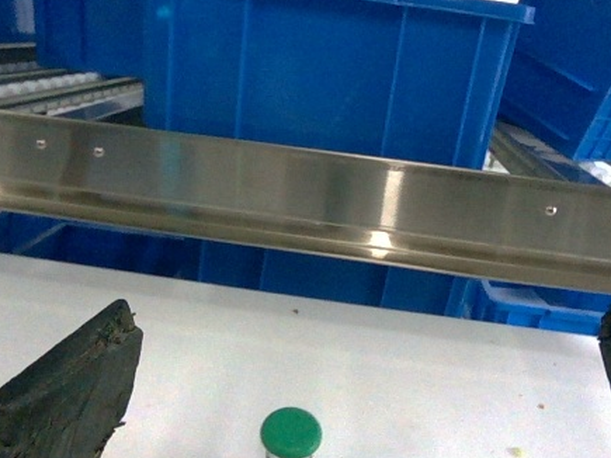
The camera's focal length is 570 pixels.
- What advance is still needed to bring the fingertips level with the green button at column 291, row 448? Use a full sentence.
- To be level with the green button at column 291, row 448, the gripper must still advance 5.4 in.
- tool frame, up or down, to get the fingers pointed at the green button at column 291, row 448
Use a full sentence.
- For pointing at the green button at column 291, row 448, the required vertical shift in the gripper's frame is down.
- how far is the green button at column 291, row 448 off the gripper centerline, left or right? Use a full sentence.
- Relative to the jaws, the side-to-side position of the green button at column 291, row 448 is 1.0 in left.
